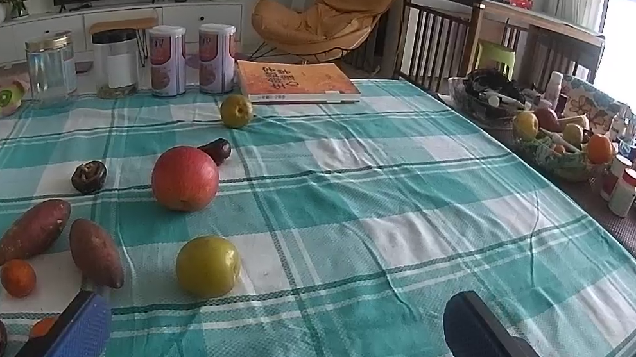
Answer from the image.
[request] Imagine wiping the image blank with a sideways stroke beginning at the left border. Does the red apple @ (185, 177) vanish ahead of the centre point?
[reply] yes
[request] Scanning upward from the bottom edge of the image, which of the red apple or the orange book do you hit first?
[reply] the red apple
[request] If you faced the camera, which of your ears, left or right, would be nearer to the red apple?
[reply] right
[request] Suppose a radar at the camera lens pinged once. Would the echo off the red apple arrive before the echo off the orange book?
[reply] yes
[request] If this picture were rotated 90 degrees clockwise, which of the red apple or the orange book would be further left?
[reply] the red apple
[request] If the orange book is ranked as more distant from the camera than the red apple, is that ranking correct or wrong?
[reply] correct
